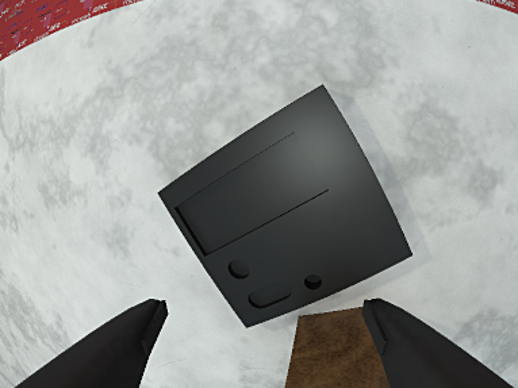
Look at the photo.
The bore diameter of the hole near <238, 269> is 1.5 cm.
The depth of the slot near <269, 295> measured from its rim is 0.5 cm.
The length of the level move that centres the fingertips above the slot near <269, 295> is 4.6 cm.
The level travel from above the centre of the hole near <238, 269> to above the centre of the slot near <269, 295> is 2.7 cm.
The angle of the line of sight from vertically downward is 17°.
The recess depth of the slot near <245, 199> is 0.5 cm.
